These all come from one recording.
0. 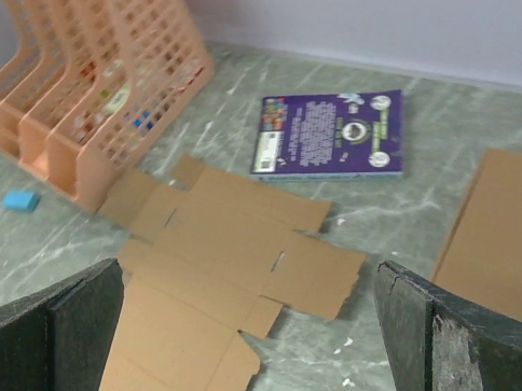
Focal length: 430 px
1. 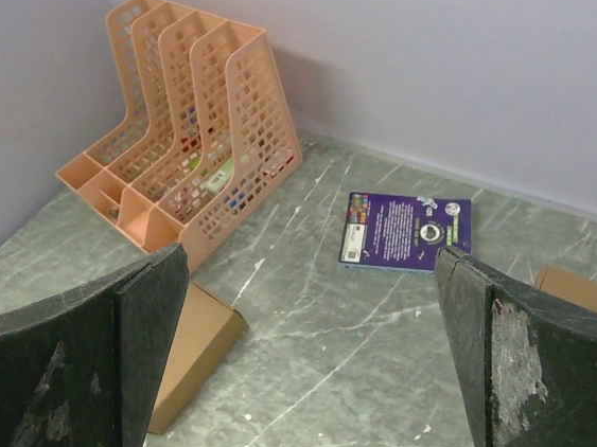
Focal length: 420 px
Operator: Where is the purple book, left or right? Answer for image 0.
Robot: Right.
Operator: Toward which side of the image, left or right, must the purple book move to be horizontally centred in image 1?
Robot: Left.
